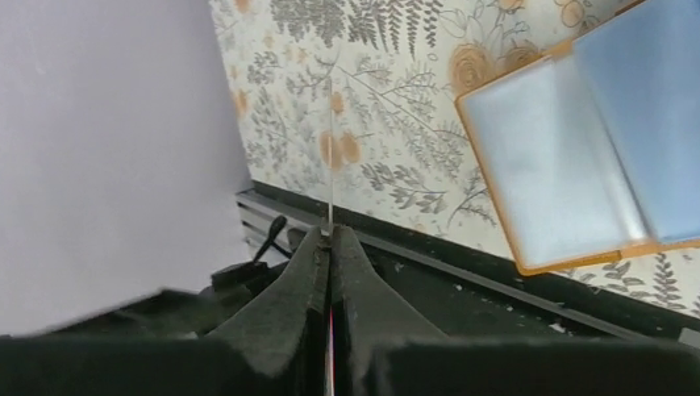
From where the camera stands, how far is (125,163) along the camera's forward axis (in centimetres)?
76.5

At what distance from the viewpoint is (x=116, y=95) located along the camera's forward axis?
2.447ft

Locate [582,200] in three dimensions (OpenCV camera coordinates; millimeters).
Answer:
(106, 1, 264)

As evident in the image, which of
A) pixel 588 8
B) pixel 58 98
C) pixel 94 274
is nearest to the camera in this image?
pixel 588 8

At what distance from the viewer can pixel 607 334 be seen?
1.058 feet

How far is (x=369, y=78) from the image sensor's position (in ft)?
1.407

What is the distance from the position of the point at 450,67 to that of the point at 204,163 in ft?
1.799

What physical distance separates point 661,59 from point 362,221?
323mm

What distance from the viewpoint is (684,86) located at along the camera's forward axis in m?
0.212

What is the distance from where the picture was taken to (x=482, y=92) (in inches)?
10.69

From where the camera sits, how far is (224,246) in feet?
2.803

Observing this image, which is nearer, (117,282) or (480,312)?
(480,312)

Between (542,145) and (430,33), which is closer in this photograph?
(542,145)

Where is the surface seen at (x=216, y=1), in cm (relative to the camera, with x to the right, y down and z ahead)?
(-16.2, -23.7, 67.3)

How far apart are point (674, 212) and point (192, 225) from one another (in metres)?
0.694

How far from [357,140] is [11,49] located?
489mm

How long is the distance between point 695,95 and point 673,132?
0.68 inches

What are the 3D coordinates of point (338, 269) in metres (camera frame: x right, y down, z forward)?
(-0.002, 0.014, 0.112)

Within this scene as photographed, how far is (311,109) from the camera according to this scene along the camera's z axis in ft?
1.757

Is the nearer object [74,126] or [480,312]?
[480,312]

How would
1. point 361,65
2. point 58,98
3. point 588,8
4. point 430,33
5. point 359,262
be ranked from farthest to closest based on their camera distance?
1. point 58,98
2. point 361,65
3. point 430,33
4. point 588,8
5. point 359,262

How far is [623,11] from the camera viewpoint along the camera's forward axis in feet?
0.751

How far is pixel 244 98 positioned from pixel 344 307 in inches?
24.80
